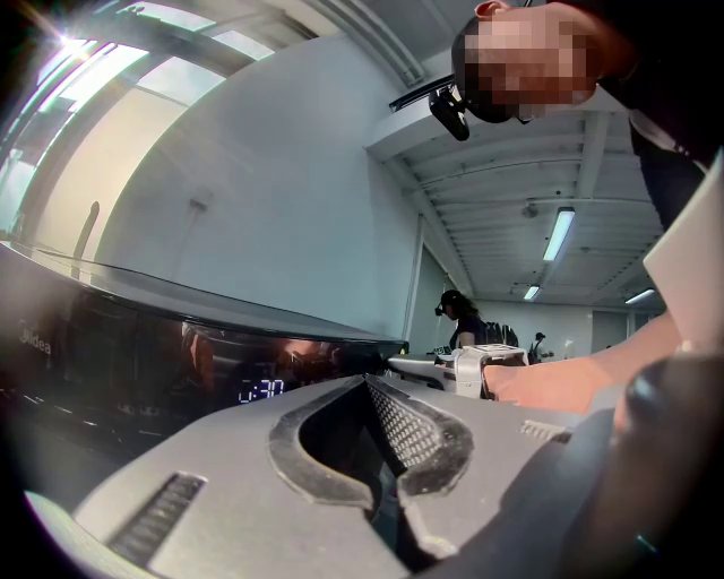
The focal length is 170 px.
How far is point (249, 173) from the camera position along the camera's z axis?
27.45 inches

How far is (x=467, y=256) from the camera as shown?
331.9 centimetres

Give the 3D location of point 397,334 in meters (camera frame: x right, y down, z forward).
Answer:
(0.382, 0.472, 1.841)

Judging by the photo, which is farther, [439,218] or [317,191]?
[439,218]

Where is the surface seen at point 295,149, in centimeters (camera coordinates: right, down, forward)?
(-43.4, -91.8, 86.8)

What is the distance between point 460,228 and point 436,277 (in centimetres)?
105.5

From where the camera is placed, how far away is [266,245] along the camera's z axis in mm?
816

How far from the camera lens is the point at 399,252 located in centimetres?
181.3

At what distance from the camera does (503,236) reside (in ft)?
7.729

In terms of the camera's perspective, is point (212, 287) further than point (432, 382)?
Yes

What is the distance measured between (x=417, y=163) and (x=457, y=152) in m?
0.462

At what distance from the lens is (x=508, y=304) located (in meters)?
4.481

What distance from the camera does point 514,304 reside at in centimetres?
438.1

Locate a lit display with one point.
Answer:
[264, 390]

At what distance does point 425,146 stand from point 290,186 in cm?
151.3

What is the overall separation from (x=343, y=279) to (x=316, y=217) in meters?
0.469

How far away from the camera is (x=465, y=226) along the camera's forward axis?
8.189 ft
